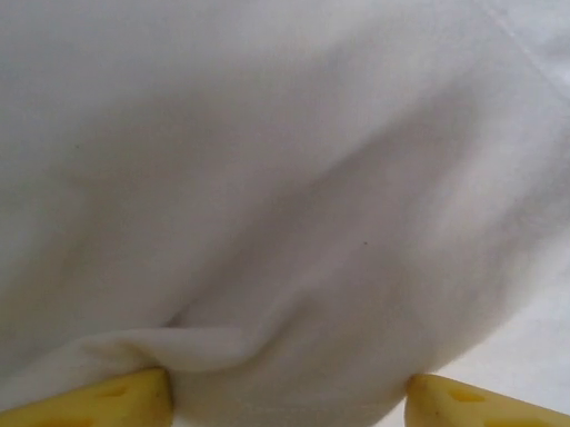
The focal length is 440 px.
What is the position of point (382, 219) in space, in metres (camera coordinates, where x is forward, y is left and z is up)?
(0.113, -0.025, -0.002)

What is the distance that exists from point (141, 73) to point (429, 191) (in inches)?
2.87

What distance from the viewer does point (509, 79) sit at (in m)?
0.109

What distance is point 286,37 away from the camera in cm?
9.3

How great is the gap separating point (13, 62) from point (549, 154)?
0.423 ft

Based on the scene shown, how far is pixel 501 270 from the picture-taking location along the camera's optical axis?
0.121 m

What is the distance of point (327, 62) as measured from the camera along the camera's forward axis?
9.6 cm

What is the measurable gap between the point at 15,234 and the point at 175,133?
37mm

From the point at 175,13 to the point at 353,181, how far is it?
0.176ft

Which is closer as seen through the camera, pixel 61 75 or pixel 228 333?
pixel 61 75

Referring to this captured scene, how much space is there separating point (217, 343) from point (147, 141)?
48 millimetres

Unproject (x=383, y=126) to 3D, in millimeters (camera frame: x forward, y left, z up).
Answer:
(102, -23, 20)

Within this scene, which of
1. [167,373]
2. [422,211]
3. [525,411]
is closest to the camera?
[525,411]

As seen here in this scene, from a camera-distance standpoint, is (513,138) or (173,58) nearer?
(173,58)

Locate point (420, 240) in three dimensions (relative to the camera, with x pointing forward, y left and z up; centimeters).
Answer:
(11.5, -3.6, -0.7)

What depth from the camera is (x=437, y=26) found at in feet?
0.334

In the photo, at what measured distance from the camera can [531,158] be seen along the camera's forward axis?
4.65 inches

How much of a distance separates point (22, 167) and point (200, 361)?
0.056 meters

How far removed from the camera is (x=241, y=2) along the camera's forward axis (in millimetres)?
89

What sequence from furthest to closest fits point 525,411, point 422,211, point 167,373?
point 422,211 > point 167,373 > point 525,411

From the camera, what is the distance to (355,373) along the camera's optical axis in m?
0.109

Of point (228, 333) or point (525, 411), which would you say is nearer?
point (525, 411)

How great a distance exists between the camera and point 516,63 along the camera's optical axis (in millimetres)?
108
